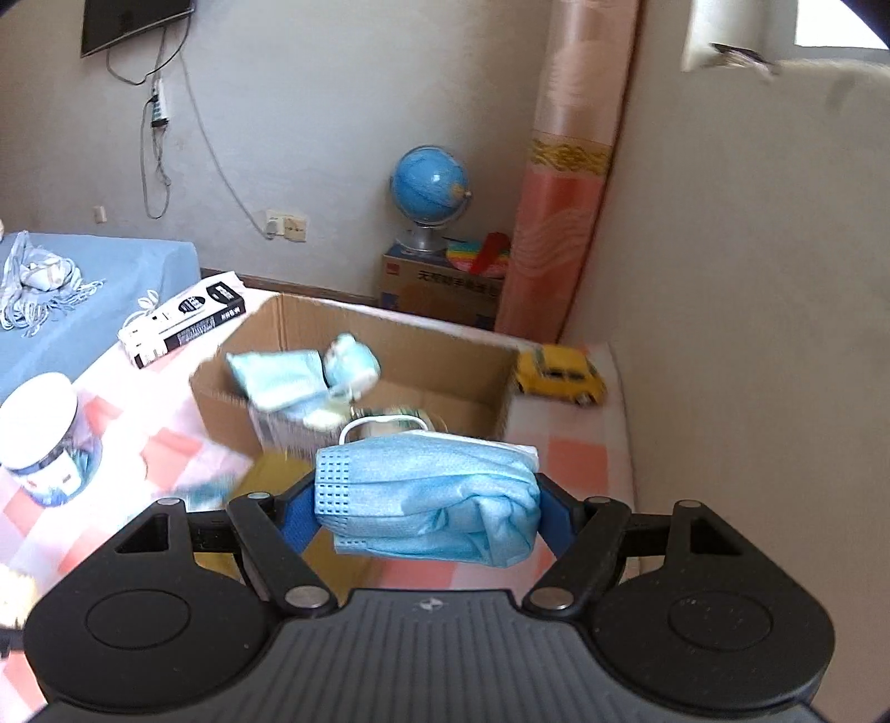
1. Suppose the yellow toy car is centered in the frame; which way should the camera turn to center the blue face mask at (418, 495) instead, right or left? Format: JSON
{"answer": "left"}
2. Which direction would be a mistaken instruction for sliding from the blue face mask over to the yellow toy car in this image, right or left? Format: JSON
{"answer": "left"}
